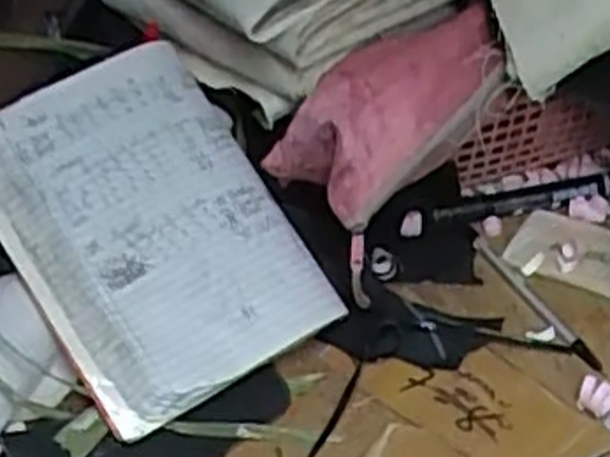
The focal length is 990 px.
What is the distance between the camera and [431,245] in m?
0.632

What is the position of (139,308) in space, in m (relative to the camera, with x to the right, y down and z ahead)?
(-0.092, 0.045, 0.563)

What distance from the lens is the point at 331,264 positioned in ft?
2.137

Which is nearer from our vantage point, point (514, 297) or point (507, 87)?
point (507, 87)

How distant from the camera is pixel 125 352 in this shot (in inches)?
21.73

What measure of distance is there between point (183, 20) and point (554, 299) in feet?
0.930

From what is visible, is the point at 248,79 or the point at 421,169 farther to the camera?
the point at 248,79

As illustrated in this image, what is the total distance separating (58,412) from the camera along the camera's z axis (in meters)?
0.552

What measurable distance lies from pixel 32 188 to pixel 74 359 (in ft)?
0.339

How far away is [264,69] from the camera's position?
0.586m

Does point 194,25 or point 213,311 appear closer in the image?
point 213,311

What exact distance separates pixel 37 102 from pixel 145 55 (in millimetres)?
67

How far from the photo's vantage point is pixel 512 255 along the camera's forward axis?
0.618 m

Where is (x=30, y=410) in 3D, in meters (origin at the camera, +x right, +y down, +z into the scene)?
(-0.150, 0.100, 0.552)

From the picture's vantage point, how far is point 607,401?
0.522 metres

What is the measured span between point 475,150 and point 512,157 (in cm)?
3.6

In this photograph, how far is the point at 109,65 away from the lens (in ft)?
1.962

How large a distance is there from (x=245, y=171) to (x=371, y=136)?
0.094 meters

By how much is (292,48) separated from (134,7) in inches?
6.57

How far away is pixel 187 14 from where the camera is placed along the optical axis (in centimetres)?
62.2

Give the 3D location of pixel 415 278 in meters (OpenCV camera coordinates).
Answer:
(0.069, 0.031, 0.618)
